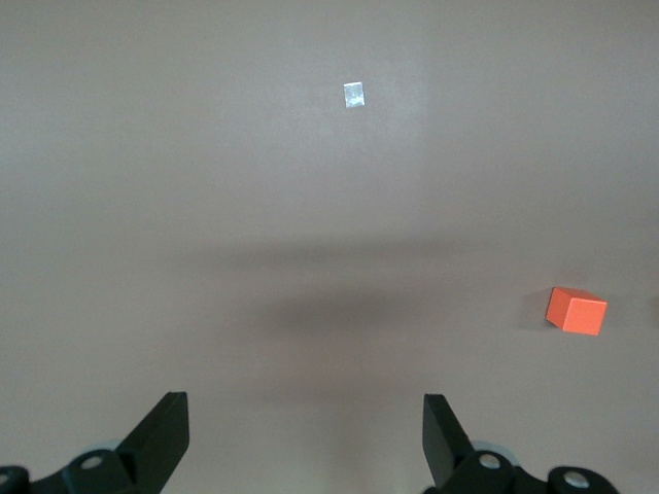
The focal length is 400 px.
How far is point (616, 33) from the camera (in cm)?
50.0
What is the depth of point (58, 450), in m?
0.64
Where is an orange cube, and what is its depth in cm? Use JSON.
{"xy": [578, 311], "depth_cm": 53.1}
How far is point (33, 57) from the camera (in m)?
0.51
